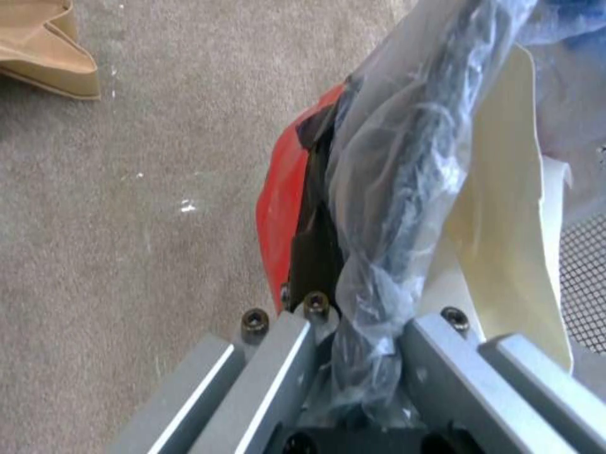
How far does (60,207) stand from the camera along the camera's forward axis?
331 mm

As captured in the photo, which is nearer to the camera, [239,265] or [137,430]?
[137,430]

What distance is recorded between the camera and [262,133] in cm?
44.2

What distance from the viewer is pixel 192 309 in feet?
1.190

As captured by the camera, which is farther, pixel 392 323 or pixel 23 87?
pixel 23 87

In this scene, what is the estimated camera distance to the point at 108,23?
1.252 feet

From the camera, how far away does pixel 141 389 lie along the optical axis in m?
0.322

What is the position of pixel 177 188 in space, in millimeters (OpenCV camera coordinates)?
(-155, -36, 383)

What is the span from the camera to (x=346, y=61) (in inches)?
20.48

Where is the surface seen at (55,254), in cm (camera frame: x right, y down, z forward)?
(-26.1, 2.2, 32.2)

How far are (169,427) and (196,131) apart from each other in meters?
0.378

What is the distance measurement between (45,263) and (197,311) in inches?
6.23

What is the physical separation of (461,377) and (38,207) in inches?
16.04

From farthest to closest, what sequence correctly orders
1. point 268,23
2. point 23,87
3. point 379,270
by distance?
1. point 268,23
2. point 23,87
3. point 379,270

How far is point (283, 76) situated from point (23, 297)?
37.5cm

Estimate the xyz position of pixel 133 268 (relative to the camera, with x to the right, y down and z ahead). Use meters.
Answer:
(-0.191, 0.036, 0.347)

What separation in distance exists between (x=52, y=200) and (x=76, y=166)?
36mm

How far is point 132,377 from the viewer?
322 millimetres

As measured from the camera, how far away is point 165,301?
35.2 cm

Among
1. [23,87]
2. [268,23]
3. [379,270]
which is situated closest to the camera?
[379,270]

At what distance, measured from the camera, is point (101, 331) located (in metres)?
0.324

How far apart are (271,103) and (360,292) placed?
0.401m

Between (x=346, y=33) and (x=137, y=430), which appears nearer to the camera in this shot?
(x=137, y=430)
